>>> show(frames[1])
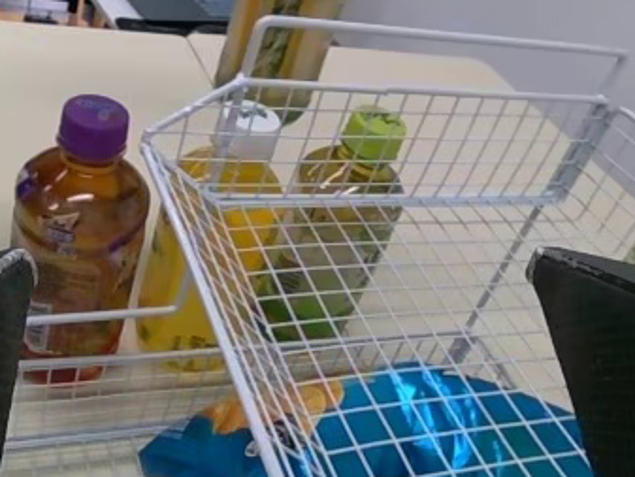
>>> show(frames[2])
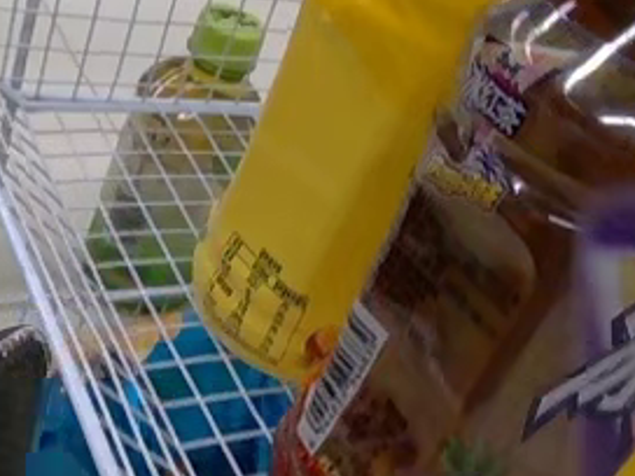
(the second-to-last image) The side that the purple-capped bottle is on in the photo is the left.
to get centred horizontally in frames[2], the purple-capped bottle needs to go left.
